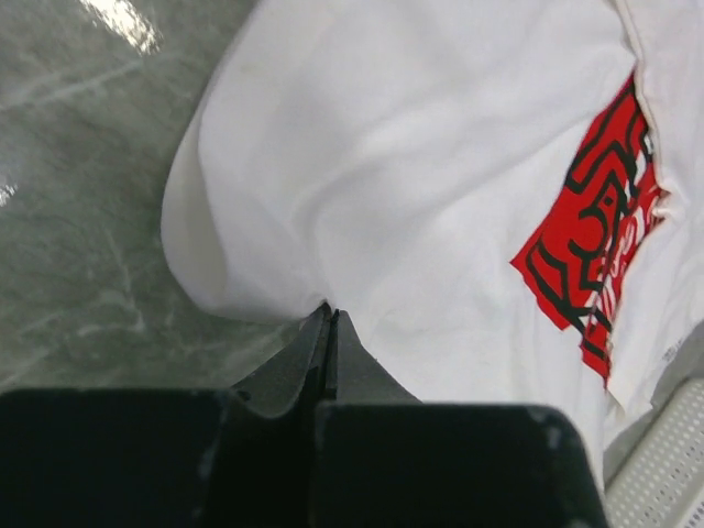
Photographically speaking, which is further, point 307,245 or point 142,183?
point 307,245

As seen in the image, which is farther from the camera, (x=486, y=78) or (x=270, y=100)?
(x=486, y=78)

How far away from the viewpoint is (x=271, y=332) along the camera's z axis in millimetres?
216

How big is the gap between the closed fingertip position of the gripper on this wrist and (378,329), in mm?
103

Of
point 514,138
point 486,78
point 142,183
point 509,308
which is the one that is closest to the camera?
point 142,183

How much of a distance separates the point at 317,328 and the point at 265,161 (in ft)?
0.300

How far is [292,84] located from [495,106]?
0.120m

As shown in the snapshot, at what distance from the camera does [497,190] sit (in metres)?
0.265

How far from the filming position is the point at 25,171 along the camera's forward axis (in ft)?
0.467

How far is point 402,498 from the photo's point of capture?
29 mm

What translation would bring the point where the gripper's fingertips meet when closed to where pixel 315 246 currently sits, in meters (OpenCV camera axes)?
(-0.011, -0.027, 0.057)

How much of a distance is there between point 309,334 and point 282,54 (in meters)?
0.120

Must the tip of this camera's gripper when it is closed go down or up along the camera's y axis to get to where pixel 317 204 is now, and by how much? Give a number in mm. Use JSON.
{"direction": "up", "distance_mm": 47}

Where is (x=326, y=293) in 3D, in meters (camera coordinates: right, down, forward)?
(-0.012, 0.013, 0.214)

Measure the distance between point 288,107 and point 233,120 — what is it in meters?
0.025

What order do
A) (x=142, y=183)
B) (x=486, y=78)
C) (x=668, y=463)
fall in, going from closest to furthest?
(x=142, y=183) < (x=486, y=78) < (x=668, y=463)

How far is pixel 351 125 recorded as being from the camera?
19.6 centimetres

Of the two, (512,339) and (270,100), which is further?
(512,339)

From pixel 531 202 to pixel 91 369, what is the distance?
0.266 metres

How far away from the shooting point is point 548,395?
366 millimetres

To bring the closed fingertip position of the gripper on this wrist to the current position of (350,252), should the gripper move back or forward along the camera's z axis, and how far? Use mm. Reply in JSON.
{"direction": "forward", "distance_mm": 70}

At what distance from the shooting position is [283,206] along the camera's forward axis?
0.191 m

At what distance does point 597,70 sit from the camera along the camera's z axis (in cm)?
27.5

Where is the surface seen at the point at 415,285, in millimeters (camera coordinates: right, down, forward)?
(38, 11, 252)

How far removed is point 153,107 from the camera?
15.5 centimetres

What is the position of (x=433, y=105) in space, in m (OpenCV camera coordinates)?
(0.042, -0.081, 0.215)

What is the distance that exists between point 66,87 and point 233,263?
8.2cm
